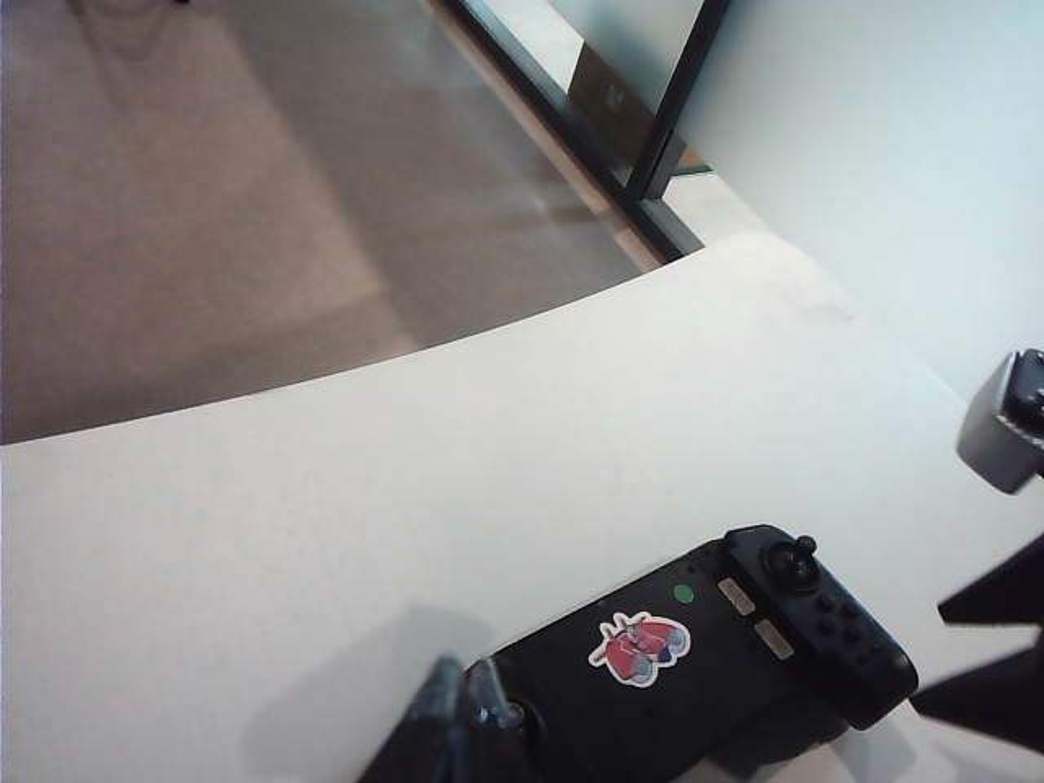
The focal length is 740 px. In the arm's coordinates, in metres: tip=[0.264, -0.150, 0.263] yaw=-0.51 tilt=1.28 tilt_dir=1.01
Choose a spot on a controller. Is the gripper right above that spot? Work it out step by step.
Controller: at (700, 653)
Where the gripper would land: below the picture
Gap right in the picture ≈ 0.135 m
Gap up in the picture ≈ 0.120 m
Picture right, in the arm's axes = (cos(yaw), sin(yaw)) = (cos(-0.51), sin(-0.51)) = (0.873, -0.488)
Picture up, in the arm's axes = (-sin(yaw), cos(yaw)) = (0.488, 0.873)
Move = gap right × picture right + gap up × picture up = 0.135 × (0.873, -0.488) + 0.120 × (0.488, 0.873) = (0.176, 0.039) m
Goal = tip + move = (0.264, -0.150) + (0.176, 0.039) = (0.440, -0.111) m
Distance to move = √(0.176² + 0.039²) = 0.180 m
Lined up (within 0.02 m)? 0.180 ≥ 0.02, so no
